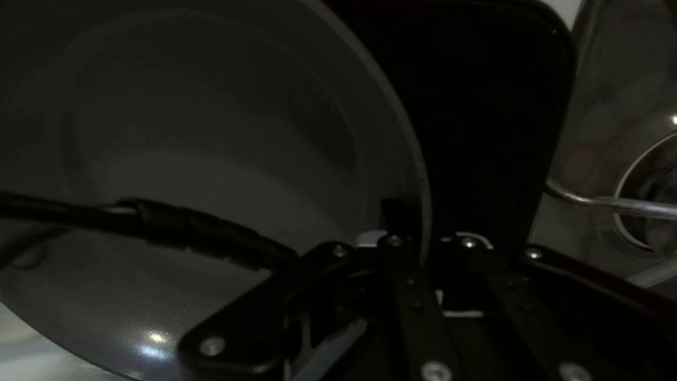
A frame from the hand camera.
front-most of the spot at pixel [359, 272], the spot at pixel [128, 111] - the spot at pixel [359, 272]
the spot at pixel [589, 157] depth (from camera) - 24 centimeters
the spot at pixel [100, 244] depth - 21 centimeters
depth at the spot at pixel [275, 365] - 9 centimeters
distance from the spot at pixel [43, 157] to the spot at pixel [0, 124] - 2 centimeters
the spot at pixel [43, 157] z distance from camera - 19 centimeters
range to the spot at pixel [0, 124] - 17 centimeters
